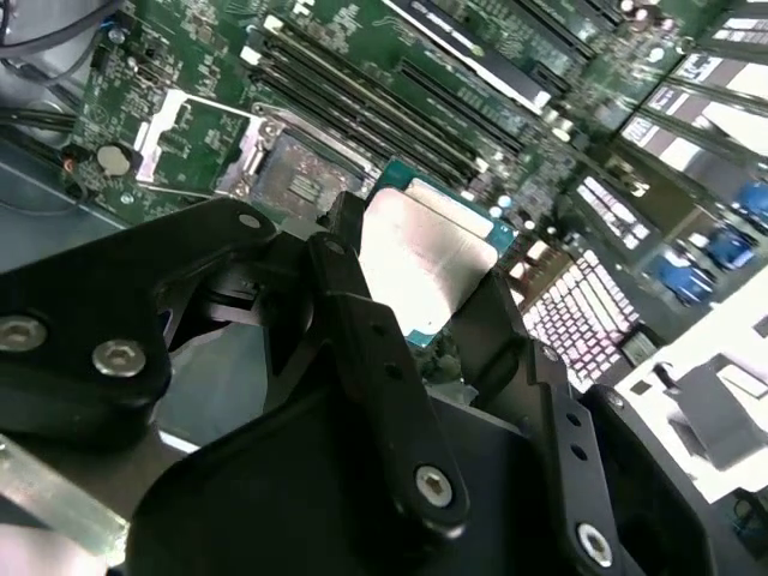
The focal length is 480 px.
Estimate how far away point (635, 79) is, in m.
0.27
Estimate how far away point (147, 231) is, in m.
0.09
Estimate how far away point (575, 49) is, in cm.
26.6
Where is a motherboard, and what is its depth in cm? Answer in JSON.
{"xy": [279, 105], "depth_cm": 28.8}
